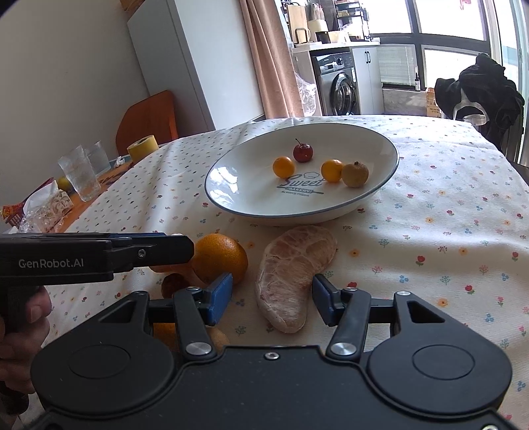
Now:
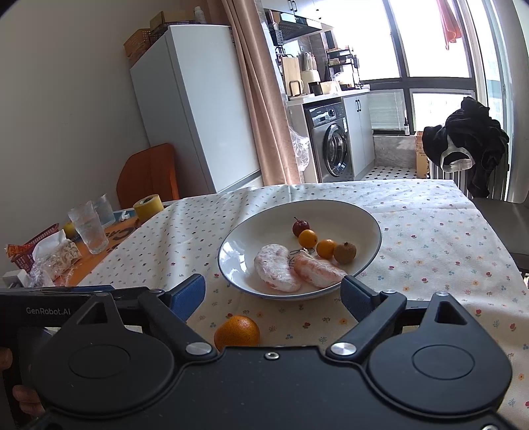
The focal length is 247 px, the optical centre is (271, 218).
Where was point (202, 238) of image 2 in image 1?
[194, 170]
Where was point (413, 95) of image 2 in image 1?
[425, 51]
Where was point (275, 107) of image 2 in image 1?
[280, 51]
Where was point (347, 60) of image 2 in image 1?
[356, 13]
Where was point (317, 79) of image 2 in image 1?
[325, 29]
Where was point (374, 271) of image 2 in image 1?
[390, 198]
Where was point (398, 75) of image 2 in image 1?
[410, 30]
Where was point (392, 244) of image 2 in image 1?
[409, 172]
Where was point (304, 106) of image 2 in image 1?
[311, 53]
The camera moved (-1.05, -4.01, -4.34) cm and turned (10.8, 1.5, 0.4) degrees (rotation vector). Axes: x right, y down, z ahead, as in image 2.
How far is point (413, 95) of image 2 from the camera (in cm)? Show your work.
Match in image 1: (425, 51)
Lens distortion: too large to triangulate
Depth by eye ≈ 205.5 cm
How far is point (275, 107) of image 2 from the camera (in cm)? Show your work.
Match in image 1: (280, 51)
Lens distortion: too large to triangulate
Depth by eye ≈ 124.1 cm
